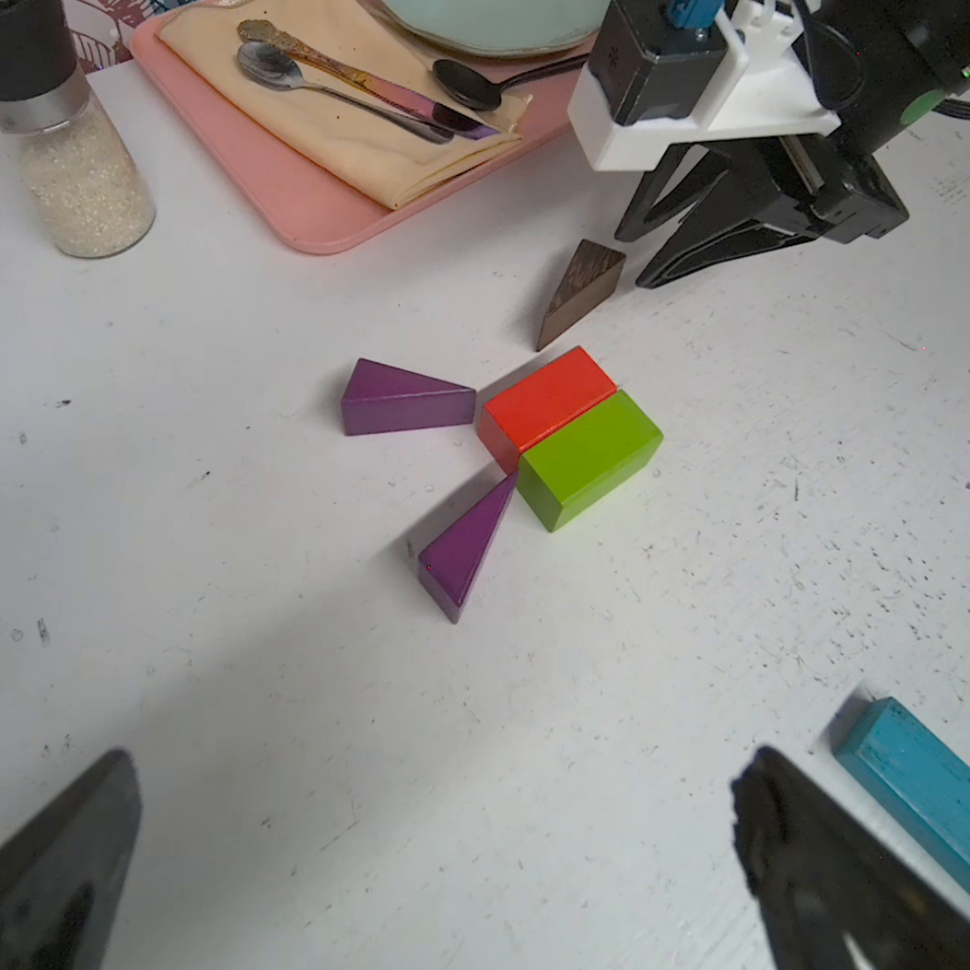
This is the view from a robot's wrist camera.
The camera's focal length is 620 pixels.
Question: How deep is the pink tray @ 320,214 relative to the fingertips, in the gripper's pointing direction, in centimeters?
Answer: About 33.3 centimeters, forward only.

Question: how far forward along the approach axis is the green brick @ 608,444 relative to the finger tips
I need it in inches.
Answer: About 7.2 inches.

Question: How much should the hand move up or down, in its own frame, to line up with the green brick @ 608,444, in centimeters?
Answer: Shift 4.6 centimeters down.

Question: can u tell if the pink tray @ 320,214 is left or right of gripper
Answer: That's left.

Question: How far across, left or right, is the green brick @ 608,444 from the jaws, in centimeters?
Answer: Something like 7.8 centimeters to the right.

